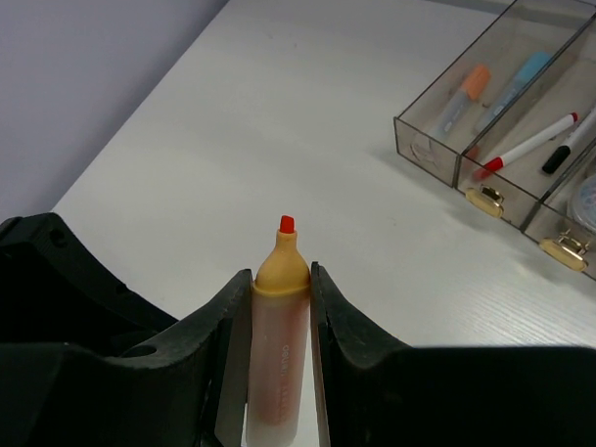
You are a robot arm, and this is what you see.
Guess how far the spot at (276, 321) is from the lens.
Roughly 14 cm.

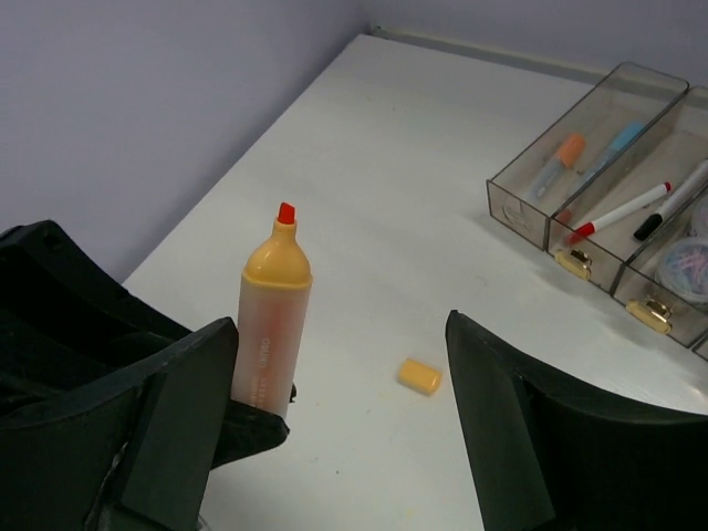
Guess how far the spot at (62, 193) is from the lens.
Roughly 57 cm.

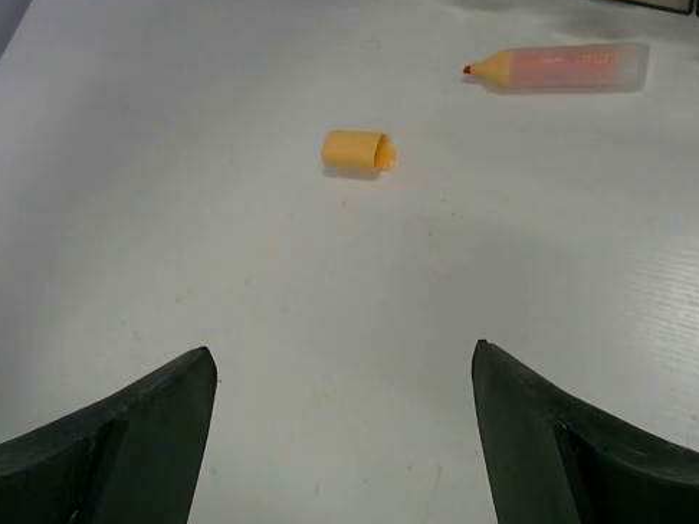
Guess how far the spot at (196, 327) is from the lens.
Roughly 38 cm.

